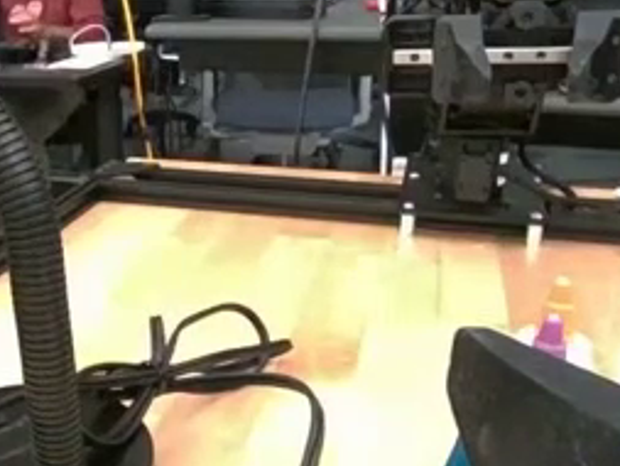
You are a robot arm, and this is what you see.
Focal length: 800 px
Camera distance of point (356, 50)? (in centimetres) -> 109.9 cm from the camera.
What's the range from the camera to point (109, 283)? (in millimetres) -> About 612 mm.
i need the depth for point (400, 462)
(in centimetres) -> That's 42.5 cm.
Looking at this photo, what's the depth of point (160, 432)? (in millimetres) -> Approximately 426 mm.
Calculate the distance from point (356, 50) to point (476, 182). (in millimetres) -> Around 411 mm.
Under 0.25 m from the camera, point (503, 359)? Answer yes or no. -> yes
